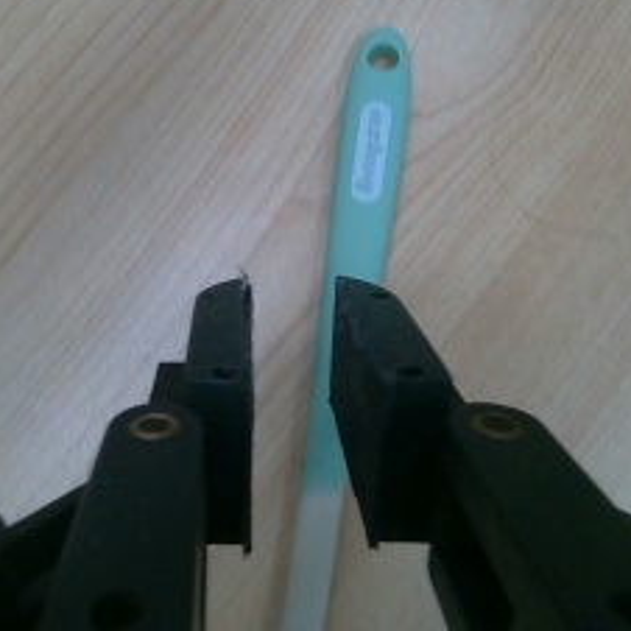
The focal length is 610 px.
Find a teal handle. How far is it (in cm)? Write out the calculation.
Pixel: (375, 121)
Endpoints: (327, 255), (382, 262)
Apparent span = sqrt((382 - 327)**2 + (262 - 255)**2) = 55 px
Real span ~ 1.3 cm
Depth = focal length * real span / apparent span = 610 * 1.3 / 55 = 14.4 cm
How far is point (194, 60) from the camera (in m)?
0.156
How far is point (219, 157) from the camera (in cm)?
15.2
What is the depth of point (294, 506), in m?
0.138
